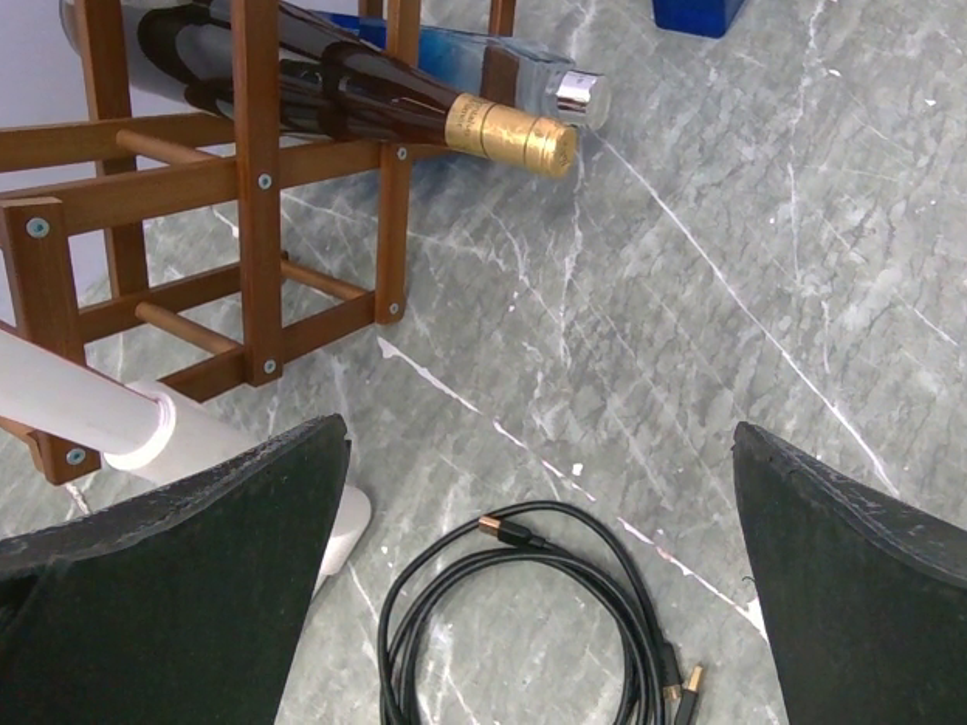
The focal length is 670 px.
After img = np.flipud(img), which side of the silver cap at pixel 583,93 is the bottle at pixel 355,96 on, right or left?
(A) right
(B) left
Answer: (B) left
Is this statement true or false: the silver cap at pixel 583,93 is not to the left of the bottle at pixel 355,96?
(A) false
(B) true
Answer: (B) true
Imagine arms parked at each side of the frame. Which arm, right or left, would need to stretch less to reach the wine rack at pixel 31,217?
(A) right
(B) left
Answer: (B) left
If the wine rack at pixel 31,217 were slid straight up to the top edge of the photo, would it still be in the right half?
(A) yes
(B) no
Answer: (B) no
